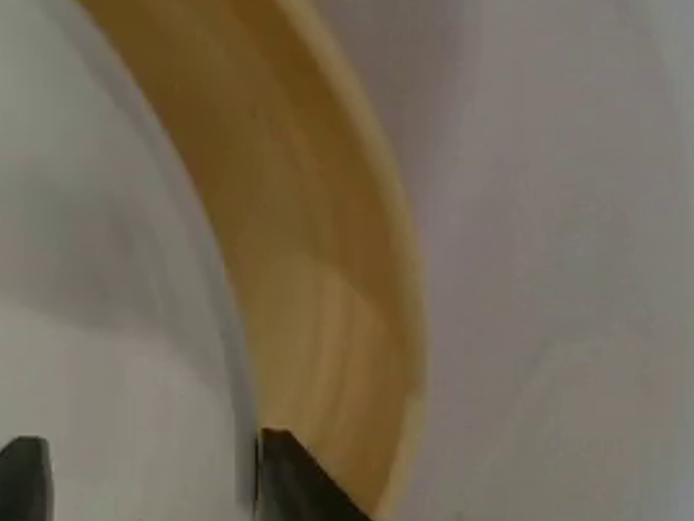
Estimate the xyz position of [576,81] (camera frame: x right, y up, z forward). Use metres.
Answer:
(0.045, 0.036, 0.217)

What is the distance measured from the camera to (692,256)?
23.0 centimetres

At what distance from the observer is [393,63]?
21.5 centimetres

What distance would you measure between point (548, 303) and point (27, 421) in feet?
0.403

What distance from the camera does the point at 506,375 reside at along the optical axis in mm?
247

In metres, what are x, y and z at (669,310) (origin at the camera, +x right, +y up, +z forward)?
(0.070, -0.011, 0.236)

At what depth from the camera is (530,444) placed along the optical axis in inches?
10.02

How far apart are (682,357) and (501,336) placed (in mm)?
39

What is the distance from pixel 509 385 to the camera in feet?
0.814

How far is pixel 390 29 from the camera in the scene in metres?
0.213

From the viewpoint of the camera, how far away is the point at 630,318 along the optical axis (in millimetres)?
237

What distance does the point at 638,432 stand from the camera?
0.249 metres

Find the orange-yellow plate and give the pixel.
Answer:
(328, 261)
